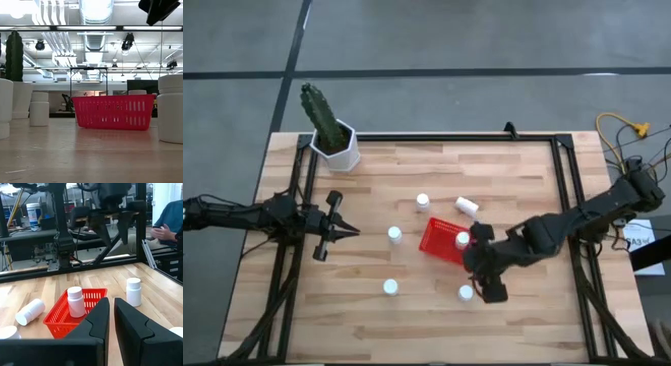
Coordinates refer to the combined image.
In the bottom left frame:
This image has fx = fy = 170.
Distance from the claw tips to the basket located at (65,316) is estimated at 12.9 in.
